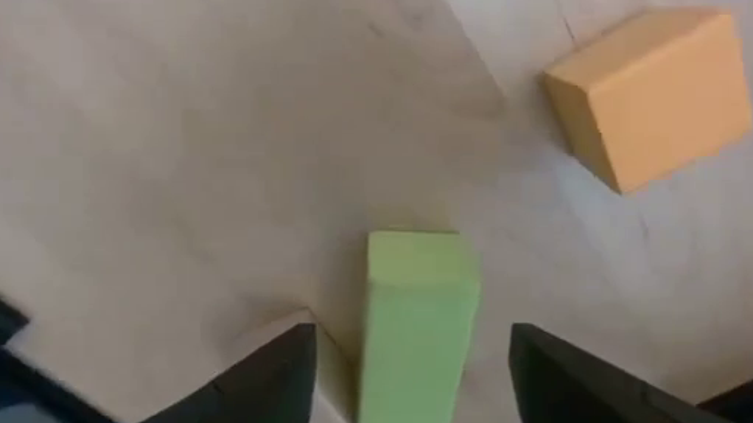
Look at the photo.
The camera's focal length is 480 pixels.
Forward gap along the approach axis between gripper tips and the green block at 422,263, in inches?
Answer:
1.1
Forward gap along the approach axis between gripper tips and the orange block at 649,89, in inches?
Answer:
0.5
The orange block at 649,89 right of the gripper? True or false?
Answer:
True
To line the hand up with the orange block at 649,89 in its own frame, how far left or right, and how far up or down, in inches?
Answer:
right by 1.9, up by 2.1
